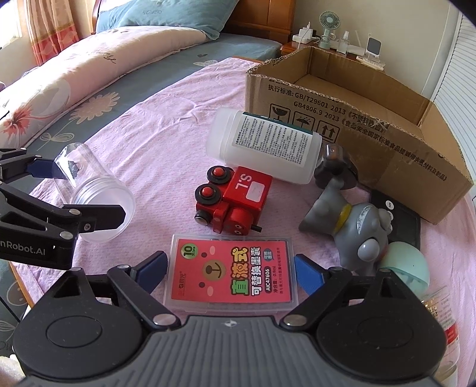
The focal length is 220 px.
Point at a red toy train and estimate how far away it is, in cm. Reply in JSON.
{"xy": [230, 202], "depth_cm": 15.7}
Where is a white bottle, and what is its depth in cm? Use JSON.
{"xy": [278, 149], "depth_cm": 15.1}
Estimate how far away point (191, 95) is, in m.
0.303
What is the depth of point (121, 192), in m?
0.145
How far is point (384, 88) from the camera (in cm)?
28.4
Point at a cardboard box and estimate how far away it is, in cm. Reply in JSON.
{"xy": [404, 149], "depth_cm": 14.4}
